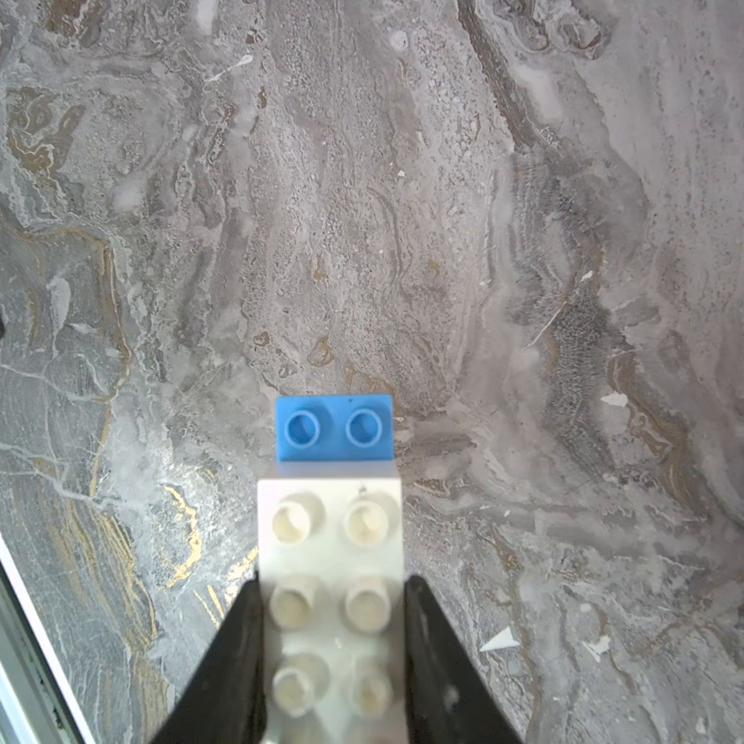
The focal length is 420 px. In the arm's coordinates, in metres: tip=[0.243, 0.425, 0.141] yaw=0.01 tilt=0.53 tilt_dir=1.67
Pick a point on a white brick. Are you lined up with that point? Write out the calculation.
White brick: at (330, 516)
Spot straight below the gripper: (339, 604)
Error right in the image ≈ -0.002 m
Error up in the image ≈ 0.021 m
Image right, in the arm's axes = (cos(yaw), sin(yaw)) = (cos(0.01), sin(0.01)) = (1.000, 0.010)
Image up, in the arm's axes = (-sin(yaw), cos(yaw)) = (-0.010, 1.000)
Move = error right * image right + error up * image up = -0.002 * (1.000, 0.010) + 0.021 * (-0.010, 1.000) = (-0.002, 0.021) m
Goal = tip + move = (0.243, 0.425) + (-0.002, 0.021) = (0.241, 0.446) m
Distance to move = sqrt((-0.002)^2 + 0.021^2) = 0.021 m
Lined up (within 0.02 m)? 0.021 >= 0.02, so no
